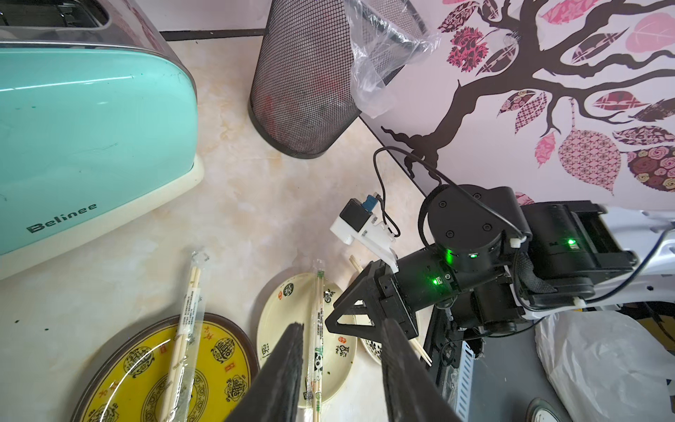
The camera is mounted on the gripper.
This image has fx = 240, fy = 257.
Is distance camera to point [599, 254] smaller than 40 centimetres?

yep

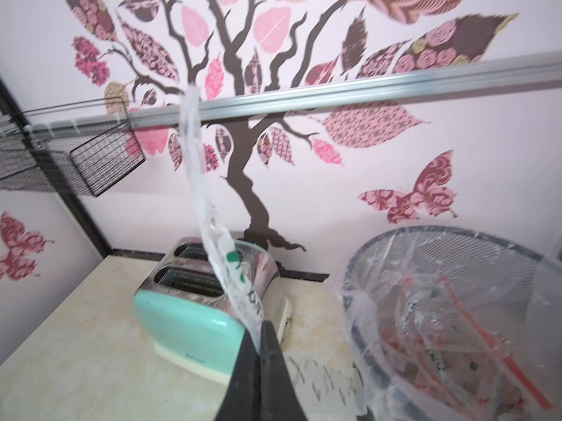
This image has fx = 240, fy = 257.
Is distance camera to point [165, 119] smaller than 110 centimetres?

yep

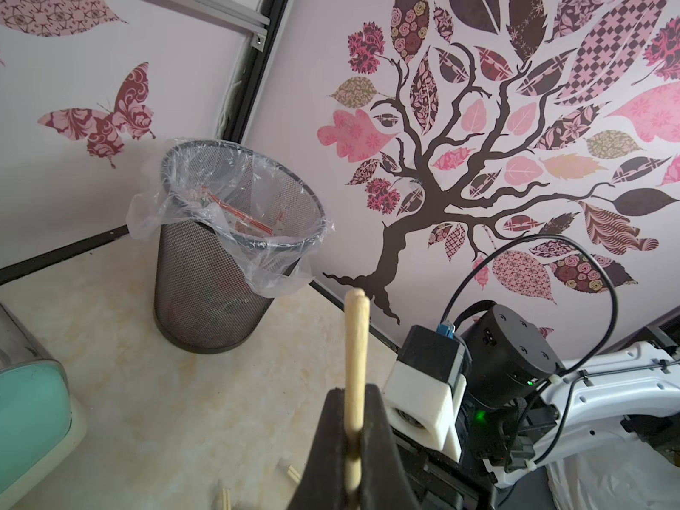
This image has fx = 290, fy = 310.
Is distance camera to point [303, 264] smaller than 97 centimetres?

yep

